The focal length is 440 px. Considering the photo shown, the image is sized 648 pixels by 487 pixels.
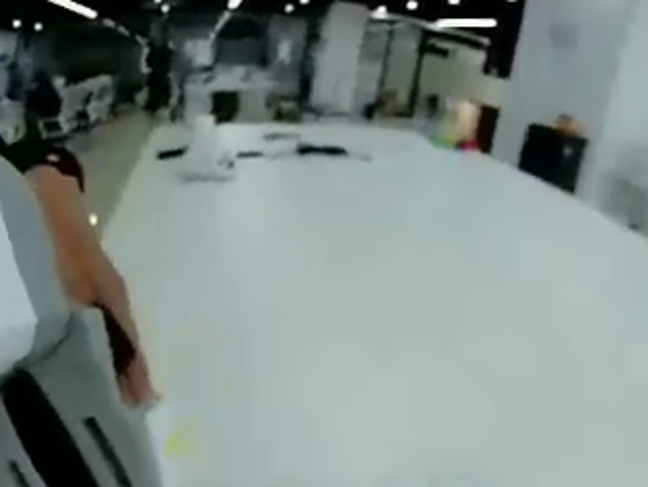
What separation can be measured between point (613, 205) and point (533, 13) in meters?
1.420

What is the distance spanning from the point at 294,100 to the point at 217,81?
92.9 centimetres

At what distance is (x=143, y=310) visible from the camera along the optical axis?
0.424m

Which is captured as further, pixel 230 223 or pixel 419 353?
pixel 230 223

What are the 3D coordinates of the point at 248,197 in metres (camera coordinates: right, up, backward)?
(-0.135, 0.085, -0.775)

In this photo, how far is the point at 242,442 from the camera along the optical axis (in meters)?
0.280

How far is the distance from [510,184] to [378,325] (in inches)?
35.21

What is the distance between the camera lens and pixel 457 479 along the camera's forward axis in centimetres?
25.8

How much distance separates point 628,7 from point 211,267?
8.163 feet

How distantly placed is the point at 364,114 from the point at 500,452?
5108mm

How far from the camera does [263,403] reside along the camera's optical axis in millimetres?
319

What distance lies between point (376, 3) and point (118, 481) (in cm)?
571.1

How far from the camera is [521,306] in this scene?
49.5 cm

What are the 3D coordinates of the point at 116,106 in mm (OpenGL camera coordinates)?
(-2500, 1724, -4643)

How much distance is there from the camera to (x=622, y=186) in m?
2.076

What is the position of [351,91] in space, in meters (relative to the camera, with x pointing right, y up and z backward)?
(0.261, 1.806, -4.962)

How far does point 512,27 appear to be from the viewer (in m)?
2.784

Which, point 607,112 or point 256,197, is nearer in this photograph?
point 256,197

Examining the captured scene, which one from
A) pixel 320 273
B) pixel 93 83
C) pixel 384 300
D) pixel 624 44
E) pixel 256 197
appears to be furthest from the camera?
pixel 93 83

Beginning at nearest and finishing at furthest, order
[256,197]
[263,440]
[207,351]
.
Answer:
[263,440]
[207,351]
[256,197]

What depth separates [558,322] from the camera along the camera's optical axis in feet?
1.530

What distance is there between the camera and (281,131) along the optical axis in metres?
1.448

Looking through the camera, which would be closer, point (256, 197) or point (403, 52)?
point (256, 197)
